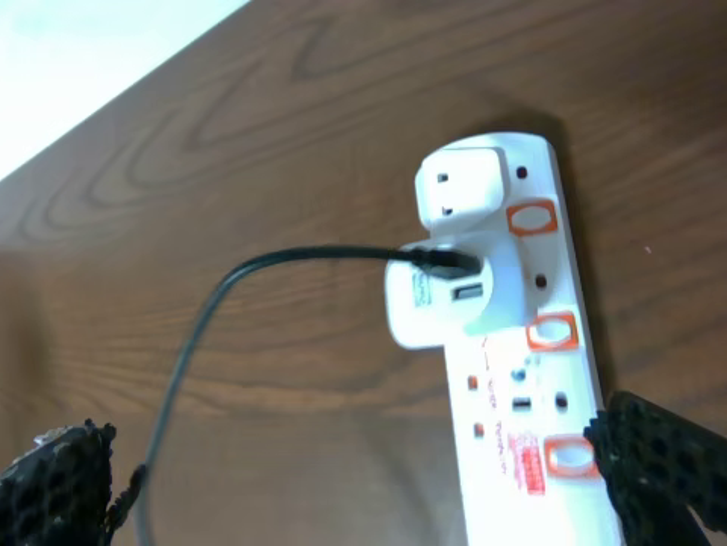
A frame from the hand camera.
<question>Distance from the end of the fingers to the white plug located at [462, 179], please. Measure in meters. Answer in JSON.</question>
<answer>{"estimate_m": 0.187}</answer>
